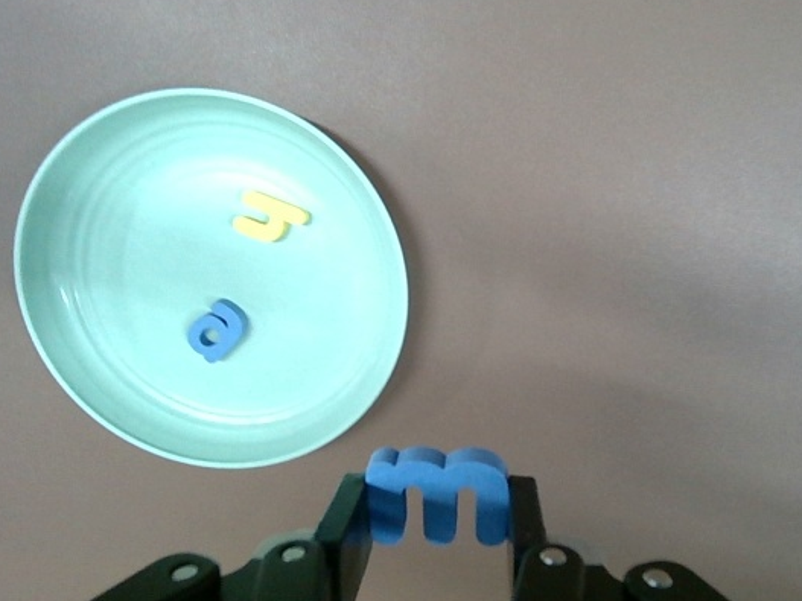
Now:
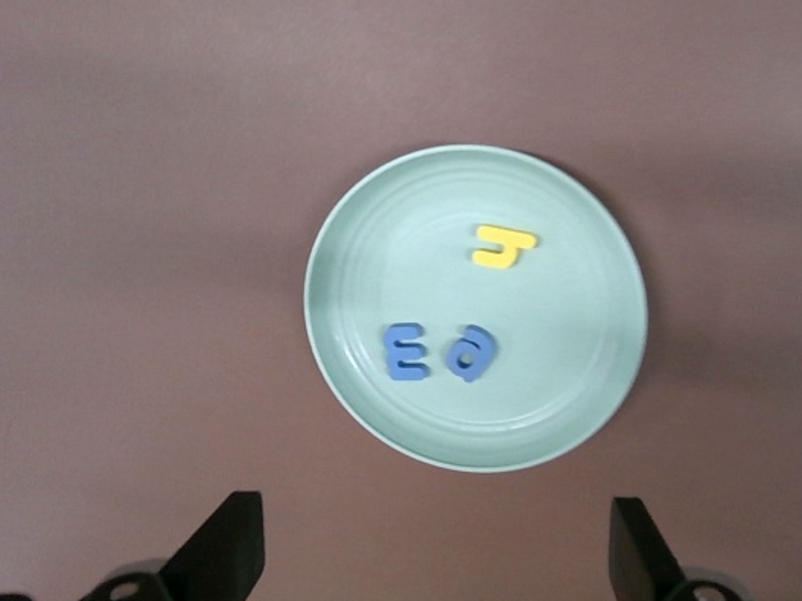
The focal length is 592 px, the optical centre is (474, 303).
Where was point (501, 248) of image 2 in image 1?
[267, 219]
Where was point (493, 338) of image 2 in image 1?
[246, 318]
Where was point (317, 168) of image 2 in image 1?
[64, 86]
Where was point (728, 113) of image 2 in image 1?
[518, 127]
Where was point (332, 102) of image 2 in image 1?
[94, 14]
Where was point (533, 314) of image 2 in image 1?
[294, 298]
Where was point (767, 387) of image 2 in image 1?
[523, 411]
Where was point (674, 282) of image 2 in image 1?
[446, 289]
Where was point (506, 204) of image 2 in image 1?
[279, 173]
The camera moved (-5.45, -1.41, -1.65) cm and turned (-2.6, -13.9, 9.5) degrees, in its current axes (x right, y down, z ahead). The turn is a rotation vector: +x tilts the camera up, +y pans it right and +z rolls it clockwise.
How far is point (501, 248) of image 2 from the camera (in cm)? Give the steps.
Same point in image 1: (267, 219)
Lens distortion: small
With the camera's turn undone = (267, 219) rotated by (2.6, 13.9, -9.5) degrees = (405, 219)
Shift in x = 405 − 501 = -96 px
Pixels from centre = 405 − 474 = -69 px
Depth = (focal length × move right − pixels from centre × move ahead) ÷ shift = (592 × (-5.45) − (-69) × (-1.65)) ÷ (-96) = (-3226.4 − 113.85) ÷ (-96) = -3340.25 ÷ (-96) = 34.8 cm
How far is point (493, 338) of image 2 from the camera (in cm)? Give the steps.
Same point in image 1: (246, 318)
Lens distortion: small
With the camera's turn undone = (246, 318) rotated by (2.6, 13.9, -9.5) degrees = (402, 315)
Shift in x = 402 − 493 = -91 px
Pixels from centre = 402 − 474 = -72 px
Depth = (focal length × move right − pixels from centre × move ahead) ÷ shift = (592 × (-5.45) − (-72) × (-1.65)) ÷ (-91) = (-3226.4 − 118.8) ÷ (-91) = -3345.2 ÷ (-91) = 36.8 cm
